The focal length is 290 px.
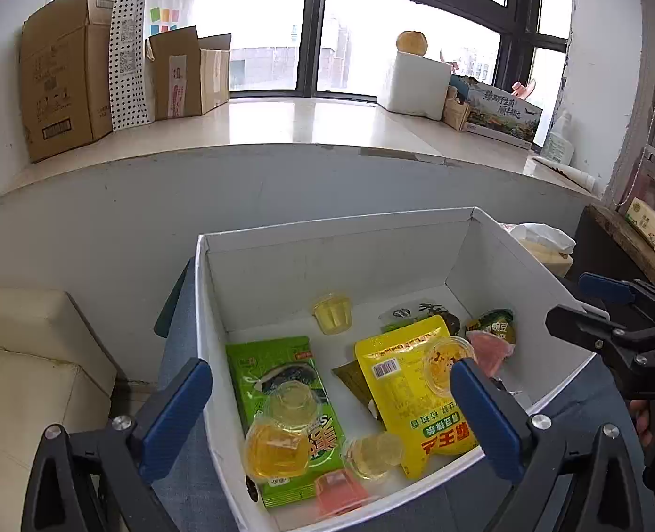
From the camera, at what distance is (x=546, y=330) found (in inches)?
8.43

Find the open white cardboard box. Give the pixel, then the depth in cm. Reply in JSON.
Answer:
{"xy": [339, 252], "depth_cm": 26.1}

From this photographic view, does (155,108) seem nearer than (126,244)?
No

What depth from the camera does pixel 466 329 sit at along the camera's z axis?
0.30m

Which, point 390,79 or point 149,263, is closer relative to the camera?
point 149,263

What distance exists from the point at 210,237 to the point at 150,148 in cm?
28.1

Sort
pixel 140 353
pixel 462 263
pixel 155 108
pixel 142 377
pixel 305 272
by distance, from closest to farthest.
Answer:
pixel 305 272 < pixel 462 263 < pixel 155 108 < pixel 140 353 < pixel 142 377

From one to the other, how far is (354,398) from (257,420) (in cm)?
8.9

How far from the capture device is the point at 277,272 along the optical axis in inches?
9.87

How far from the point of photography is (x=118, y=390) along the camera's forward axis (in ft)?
2.28

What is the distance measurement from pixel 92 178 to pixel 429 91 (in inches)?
31.14

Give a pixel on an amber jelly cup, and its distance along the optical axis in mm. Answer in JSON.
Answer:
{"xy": [273, 450], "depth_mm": 161}

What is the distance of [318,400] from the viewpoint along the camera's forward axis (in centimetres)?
21.6

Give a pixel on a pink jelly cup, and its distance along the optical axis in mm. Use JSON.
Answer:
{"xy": [494, 351], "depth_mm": 223}

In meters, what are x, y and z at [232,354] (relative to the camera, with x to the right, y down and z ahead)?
(-0.085, 0.078, 0.241)

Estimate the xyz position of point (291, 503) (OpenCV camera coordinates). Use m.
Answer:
(-0.028, 0.176, 0.161)

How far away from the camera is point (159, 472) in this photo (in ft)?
0.19

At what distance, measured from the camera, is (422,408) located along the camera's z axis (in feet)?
0.64

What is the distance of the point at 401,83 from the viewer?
0.64m

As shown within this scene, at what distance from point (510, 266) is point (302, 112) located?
510 mm
